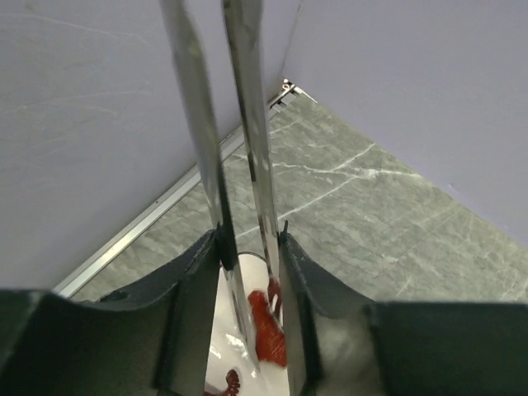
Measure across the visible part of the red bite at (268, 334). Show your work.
True span ≈ 5.4 cm
Edges: (262, 291), (272, 361)
Span in the image = √((272 - 262)² + (361 - 291)²) = 71 px
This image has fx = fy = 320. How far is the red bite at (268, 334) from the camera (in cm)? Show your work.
Depth = focal length × true span / span in the image = 320 × 5.4 / 71 = 24.3 cm
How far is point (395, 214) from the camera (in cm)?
36.0
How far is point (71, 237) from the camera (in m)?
0.272
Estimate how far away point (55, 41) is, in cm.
16.3
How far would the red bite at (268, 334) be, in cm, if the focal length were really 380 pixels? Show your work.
Depth = focal length × true span / span in the image = 380 × 5.4 / 71 = 28.9 cm
